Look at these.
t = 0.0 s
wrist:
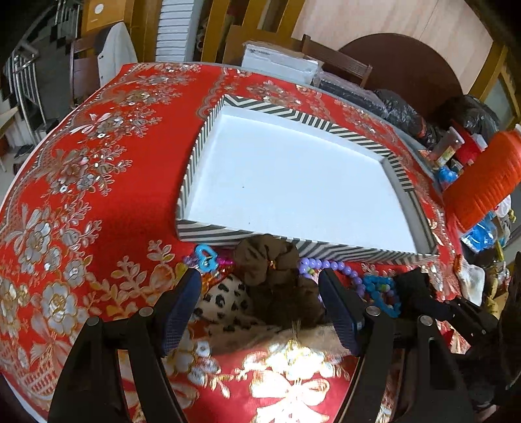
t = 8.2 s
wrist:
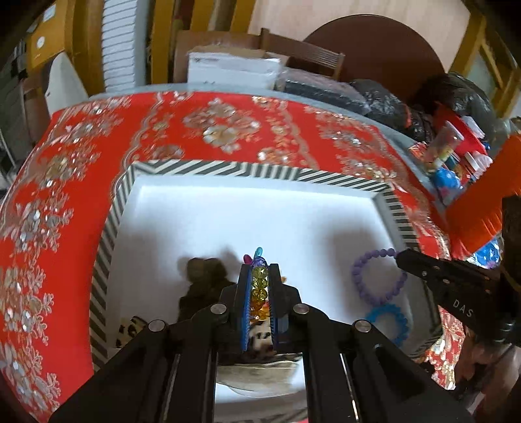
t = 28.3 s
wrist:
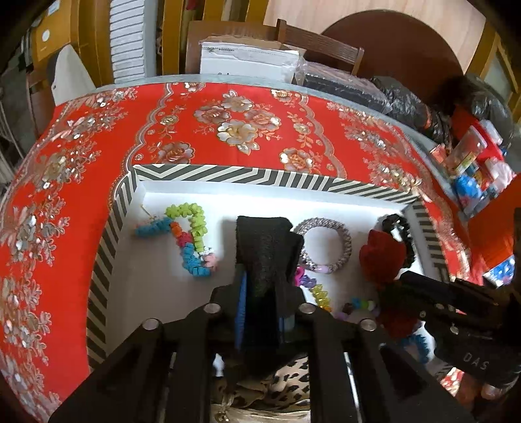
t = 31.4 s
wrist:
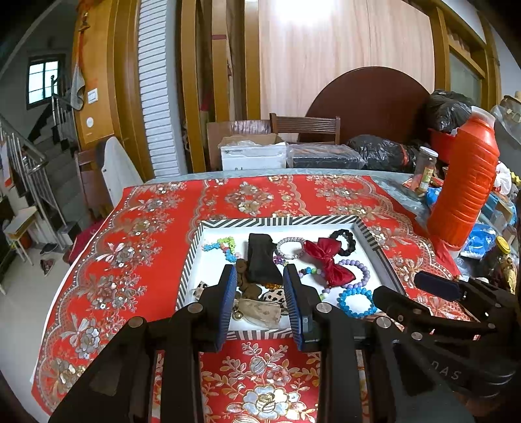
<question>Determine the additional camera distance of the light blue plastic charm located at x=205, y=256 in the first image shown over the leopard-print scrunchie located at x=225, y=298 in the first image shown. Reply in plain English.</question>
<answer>Along the optical axis, the light blue plastic charm located at x=205, y=256 in the first image shown is offset behind the leopard-print scrunchie located at x=225, y=298 in the first image shown by 21 mm.</answer>
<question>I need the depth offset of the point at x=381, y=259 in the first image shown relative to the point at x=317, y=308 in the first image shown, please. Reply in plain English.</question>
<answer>The additional distance from the camera to the point at x=381, y=259 in the first image shown, beyond the point at x=317, y=308 in the first image shown, is 64 mm.</answer>
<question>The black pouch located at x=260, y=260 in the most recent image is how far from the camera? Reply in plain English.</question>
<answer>The camera is separated from the black pouch located at x=260, y=260 in the most recent image by 293 mm.</answer>
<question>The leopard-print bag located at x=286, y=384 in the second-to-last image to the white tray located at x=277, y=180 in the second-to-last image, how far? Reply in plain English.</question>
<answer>The direct distance between the leopard-print bag located at x=286, y=384 in the second-to-last image and the white tray located at x=277, y=180 in the second-to-last image works out to 165 mm.</answer>
